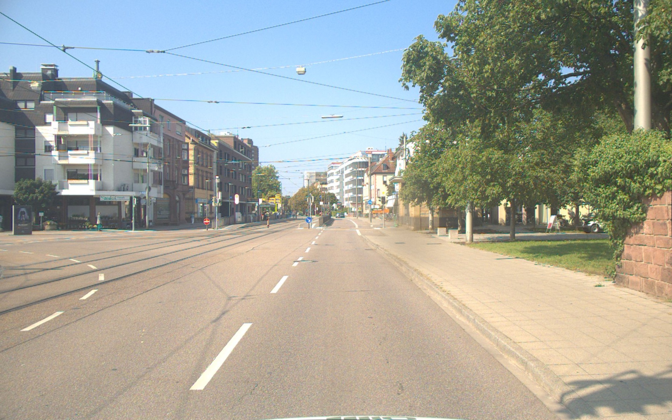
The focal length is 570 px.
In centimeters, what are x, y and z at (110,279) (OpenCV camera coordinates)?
(-580, 175, 1418)

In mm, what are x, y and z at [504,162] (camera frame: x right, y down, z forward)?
(7246, -1843, 25080)

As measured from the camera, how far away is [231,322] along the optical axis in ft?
26.1

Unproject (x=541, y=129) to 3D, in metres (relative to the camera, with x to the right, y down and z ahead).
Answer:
(9.12, -3.36, 25.73)

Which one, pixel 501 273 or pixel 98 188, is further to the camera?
pixel 98 188

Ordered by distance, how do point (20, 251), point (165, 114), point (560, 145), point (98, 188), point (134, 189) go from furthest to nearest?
point (165, 114), point (134, 189), point (98, 188), point (560, 145), point (20, 251)

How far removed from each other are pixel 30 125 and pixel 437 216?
42112mm

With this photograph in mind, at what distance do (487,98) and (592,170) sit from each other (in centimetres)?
690

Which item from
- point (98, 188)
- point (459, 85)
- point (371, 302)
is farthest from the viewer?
point (98, 188)

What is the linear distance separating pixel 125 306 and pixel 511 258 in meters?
10.7

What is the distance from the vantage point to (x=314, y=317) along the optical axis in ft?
27.1

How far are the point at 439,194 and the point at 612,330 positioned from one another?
31.4 m

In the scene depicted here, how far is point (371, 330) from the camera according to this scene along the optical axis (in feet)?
24.2

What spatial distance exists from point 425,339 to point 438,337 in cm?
20

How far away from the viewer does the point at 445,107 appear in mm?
16119

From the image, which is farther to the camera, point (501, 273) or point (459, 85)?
point (459, 85)

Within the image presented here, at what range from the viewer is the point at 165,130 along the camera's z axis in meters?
74.5

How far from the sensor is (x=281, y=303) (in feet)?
31.3

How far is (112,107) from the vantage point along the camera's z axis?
57525 millimetres

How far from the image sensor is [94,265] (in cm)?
1788

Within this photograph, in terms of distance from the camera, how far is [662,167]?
8.23 metres

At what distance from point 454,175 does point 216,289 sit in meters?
17.2
